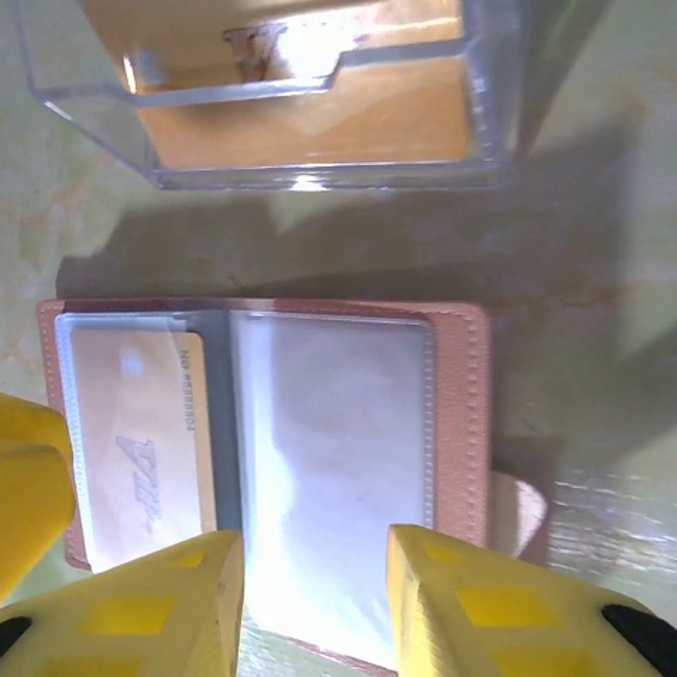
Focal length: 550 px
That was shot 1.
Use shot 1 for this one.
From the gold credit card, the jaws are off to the right as seen in the photo.
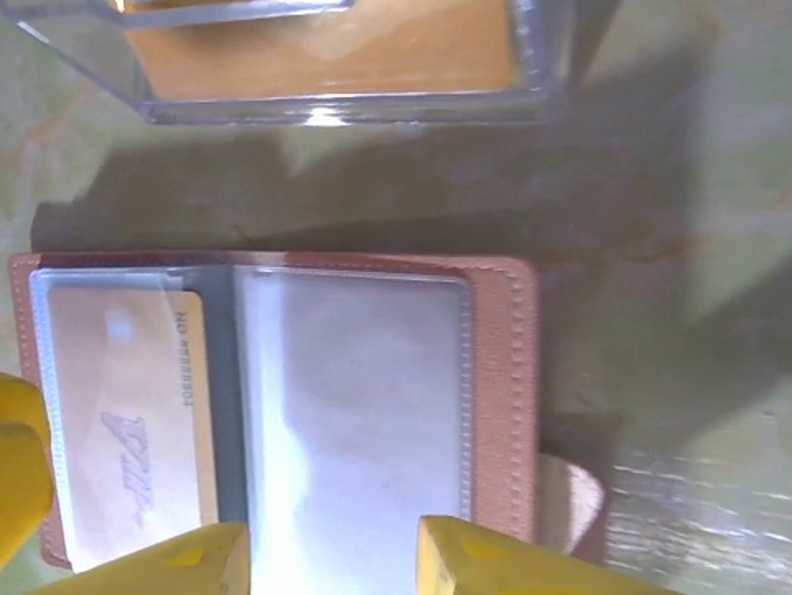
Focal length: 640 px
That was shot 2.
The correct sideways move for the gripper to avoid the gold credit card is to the right.
